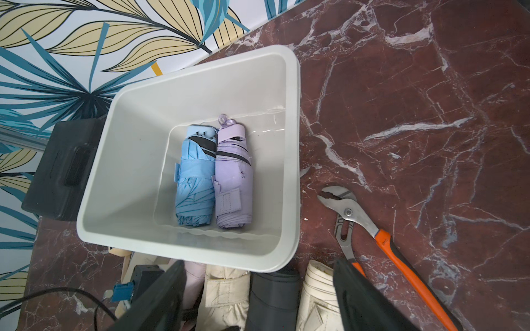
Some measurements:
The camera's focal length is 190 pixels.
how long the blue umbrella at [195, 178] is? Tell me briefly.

around 168 millimeters

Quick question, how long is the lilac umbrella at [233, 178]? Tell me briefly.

Roughly 171 millimeters at its longest.

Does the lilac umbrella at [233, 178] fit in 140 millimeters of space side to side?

yes

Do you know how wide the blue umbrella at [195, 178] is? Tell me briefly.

64 millimeters or so.

